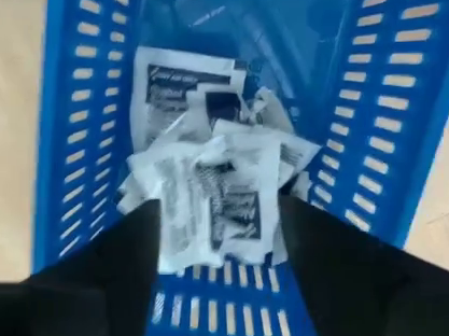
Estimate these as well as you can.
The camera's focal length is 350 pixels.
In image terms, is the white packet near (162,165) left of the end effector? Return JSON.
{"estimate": true}
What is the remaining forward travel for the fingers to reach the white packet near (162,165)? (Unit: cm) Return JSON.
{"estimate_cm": 1.4}
